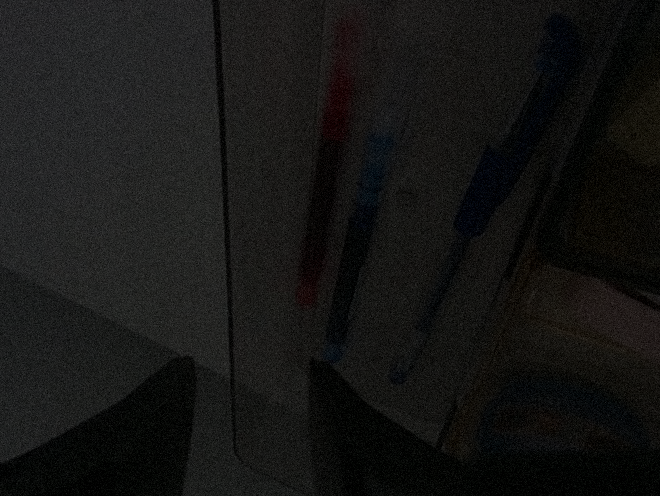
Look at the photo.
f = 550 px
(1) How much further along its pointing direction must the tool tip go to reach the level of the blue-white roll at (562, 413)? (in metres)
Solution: 0.009 meters.
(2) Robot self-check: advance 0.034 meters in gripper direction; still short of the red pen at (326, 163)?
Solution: Yep.
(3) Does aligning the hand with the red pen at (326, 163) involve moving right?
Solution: Yep.
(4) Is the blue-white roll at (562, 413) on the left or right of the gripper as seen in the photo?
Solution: Right.
